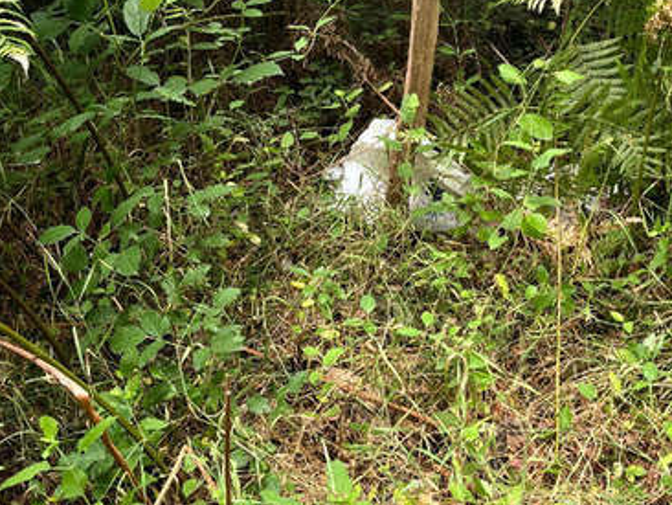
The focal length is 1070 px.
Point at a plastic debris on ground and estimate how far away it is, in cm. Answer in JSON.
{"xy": [375, 179], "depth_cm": 230.1}
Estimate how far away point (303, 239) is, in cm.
217.9
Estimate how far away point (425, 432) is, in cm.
185.6
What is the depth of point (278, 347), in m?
1.967
